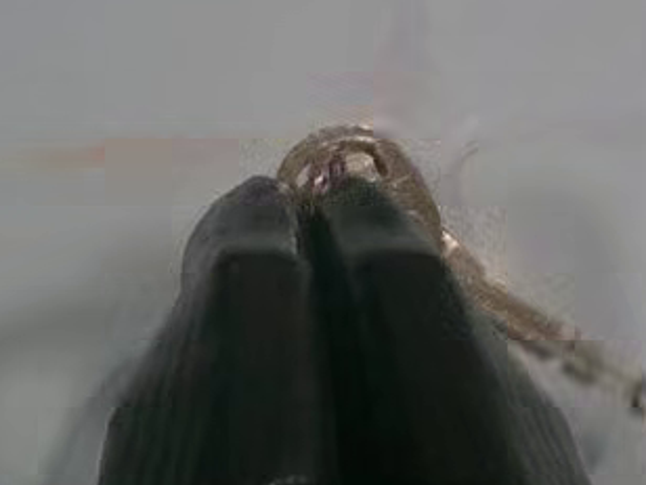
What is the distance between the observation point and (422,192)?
138mm

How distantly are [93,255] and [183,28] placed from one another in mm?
52

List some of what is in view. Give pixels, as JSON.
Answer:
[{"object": "metal key ring", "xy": [349, 162]}]

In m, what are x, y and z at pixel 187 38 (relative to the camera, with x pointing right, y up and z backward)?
(-0.025, 0.037, -0.152)

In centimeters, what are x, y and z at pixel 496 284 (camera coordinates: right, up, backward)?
(2.6, -0.6, -13.2)

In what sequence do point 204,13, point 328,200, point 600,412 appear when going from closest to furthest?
point 328,200 → point 600,412 → point 204,13

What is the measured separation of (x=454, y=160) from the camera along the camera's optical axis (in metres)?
0.15

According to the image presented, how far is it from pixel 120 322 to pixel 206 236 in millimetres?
29

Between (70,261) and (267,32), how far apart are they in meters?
0.06

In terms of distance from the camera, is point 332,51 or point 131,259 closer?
point 131,259

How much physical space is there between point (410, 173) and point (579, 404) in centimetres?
4.3

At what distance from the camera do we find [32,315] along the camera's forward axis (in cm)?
11.7

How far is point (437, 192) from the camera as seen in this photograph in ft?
0.46

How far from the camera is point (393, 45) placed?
16.1cm

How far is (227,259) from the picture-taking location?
0.07 metres

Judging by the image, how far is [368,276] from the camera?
0.244ft

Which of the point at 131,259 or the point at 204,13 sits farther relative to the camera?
the point at 204,13

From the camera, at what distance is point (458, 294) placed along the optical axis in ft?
0.24
